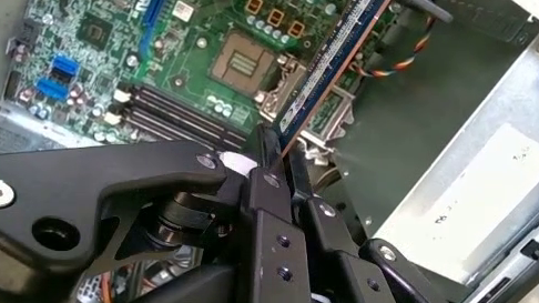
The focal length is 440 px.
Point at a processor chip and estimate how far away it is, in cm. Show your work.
Pixel: (243, 64)
Opposite edges: (220, 52), (265, 75)
Size in the image = sqrt((265 - 220)^2 + (75 - 52)^2) = 51 px
Physical size ≈ 4.0 cm
Depth = focal length * physical size / size in the image = 440 * 4.0 / 51 = 34.5 cm
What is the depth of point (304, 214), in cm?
12.1
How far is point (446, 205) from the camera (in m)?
0.247
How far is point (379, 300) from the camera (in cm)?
8.8
